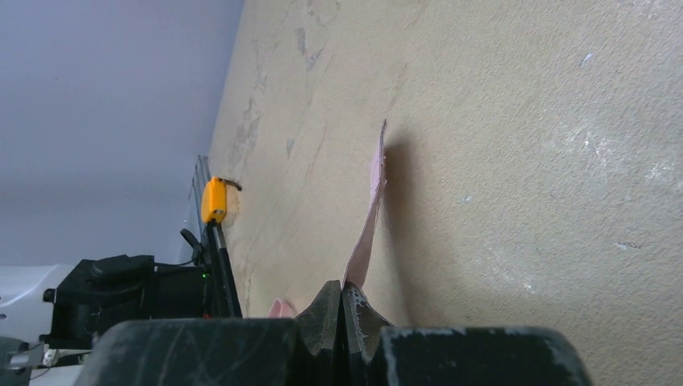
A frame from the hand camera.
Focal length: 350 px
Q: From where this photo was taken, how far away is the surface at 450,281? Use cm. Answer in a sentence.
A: The surface at 450,281 appears at a camera distance of 13.7 cm.
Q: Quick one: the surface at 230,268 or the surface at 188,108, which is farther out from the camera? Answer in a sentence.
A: Looking at the surface at 188,108 and the surface at 230,268, the one further back is the surface at 188,108.
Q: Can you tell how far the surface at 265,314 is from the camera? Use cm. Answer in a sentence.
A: The distance from the camera to the surface at 265,314 is 30.0 cm.
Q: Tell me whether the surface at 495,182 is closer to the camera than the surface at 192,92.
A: yes
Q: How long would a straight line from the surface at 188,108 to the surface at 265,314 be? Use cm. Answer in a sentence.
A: The estimated distance from the surface at 265,314 to the surface at 188,108 is 43.5 cm.
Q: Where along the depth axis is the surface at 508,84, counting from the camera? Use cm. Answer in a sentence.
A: Along the camera's viewing axis, the surface at 508,84 is 12.5 cm out.
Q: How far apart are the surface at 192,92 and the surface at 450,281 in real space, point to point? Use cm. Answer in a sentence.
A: A straight line from the surface at 192,92 to the surface at 450,281 would be 57.4 cm long.
